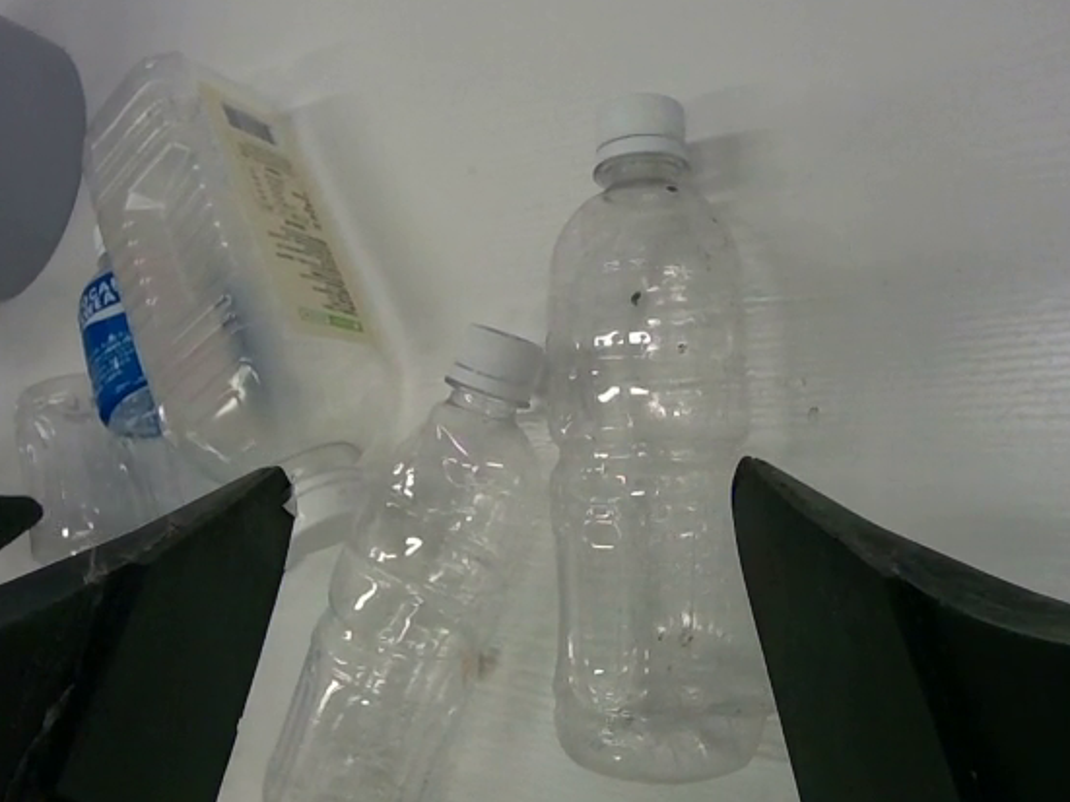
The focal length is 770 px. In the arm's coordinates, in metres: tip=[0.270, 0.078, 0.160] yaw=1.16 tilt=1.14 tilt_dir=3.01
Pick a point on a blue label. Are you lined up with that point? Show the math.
Blue label: at (117, 375)
Going straight down, the gripper lands at: (734, 497)
Offset right in the image: about -0.265 m
Offset up in the image: about 0.063 m
Image right, in the arm's axes = (cos(yaw), sin(yaw)) = (cos(1.16), sin(1.16)) = (0.399, 0.917)
Image up, in the arm's axes = (-sin(yaw), cos(yaw)) = (-0.917, 0.399)
Move = offset right * image right + offset up * image up = -0.265 * (0.399, 0.917) + 0.063 * (-0.917, 0.399) = (-0.164, -0.218) m
Target = tip + move = (0.270, 0.078) + (-0.164, -0.218) = (0.106, -0.140) m
Distance to move = sqrt((-0.164)^2 + (-0.218)^2) = 0.273 m
Lined up (within 0.02 m)? 0.273 >= 0.02, so no
